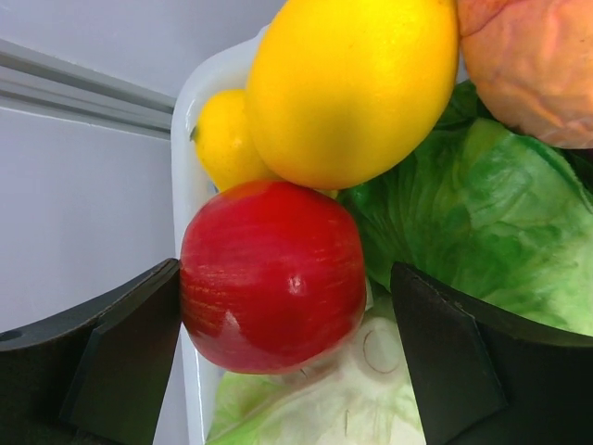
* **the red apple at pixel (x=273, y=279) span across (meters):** 0.067
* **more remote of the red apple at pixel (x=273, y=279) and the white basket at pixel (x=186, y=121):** white basket
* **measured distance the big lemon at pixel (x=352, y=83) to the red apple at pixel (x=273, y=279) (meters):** 0.062
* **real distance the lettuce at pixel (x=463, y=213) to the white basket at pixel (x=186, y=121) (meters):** 0.141
